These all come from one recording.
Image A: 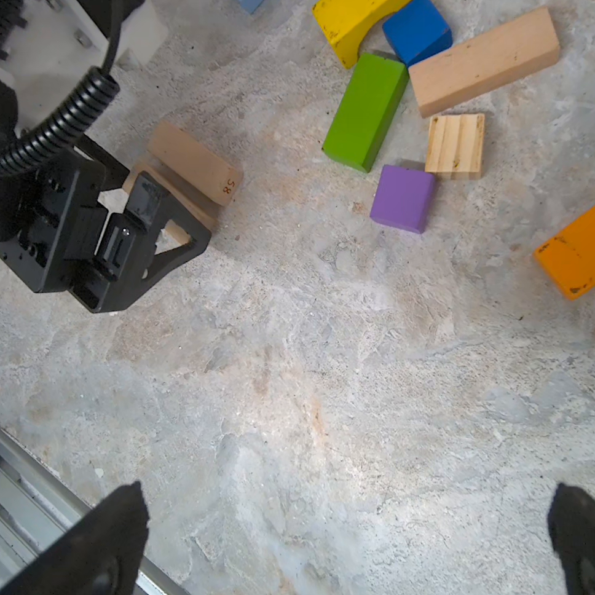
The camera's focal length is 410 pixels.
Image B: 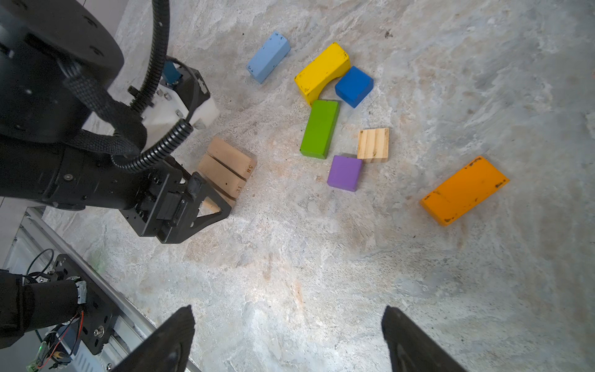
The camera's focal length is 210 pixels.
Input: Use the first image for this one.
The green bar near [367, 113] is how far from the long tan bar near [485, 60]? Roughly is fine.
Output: Around 7 cm, point to point.
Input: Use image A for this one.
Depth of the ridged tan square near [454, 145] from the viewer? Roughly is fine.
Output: The depth is 22 cm.
